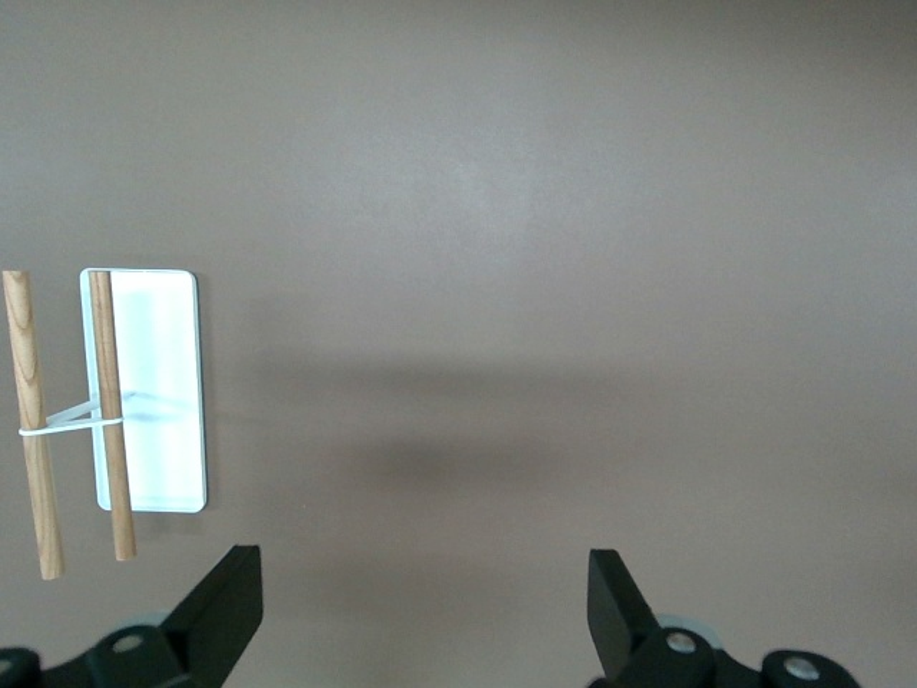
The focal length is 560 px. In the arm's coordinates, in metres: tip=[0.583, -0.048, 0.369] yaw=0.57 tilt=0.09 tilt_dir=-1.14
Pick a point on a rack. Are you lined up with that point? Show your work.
Rack: pixel (112, 416)
Where the gripper would land: (457, 346)
Gap right in the image ≈ -0.275 m
Gap up in the image ≈ -0.034 m
Image right, in the arm's axes = (cos(yaw), sin(yaw)) = (cos(0.57), sin(0.57)) = (0.842, 0.540)
Image up, in the arm's axes = (-sin(yaw), cos(yaw)) = (-0.540, 0.842)
Move = gap right × image right + gap up × image up = -0.275 × (0.842, 0.540) + (-0.034) × (-0.540, 0.842) = (-0.213, -0.177) m
Target = tip + move = (0.583, -0.048) + (-0.213, -0.177) = (0.370, -0.225) m
Length of the move = √((-0.213)² + (-0.177)²) = 0.277 m
Lined up (within 0.02 m)? 0.277 ≥ 0.02, so no
